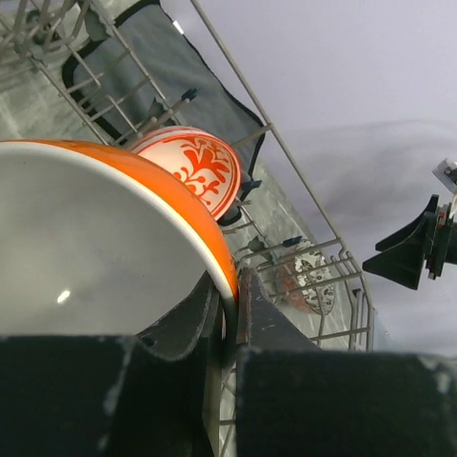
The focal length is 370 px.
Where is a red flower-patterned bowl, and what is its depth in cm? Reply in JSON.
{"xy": [196, 156], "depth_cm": 34.4}
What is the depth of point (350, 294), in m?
0.798
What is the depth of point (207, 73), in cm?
60.5
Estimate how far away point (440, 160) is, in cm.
63.0
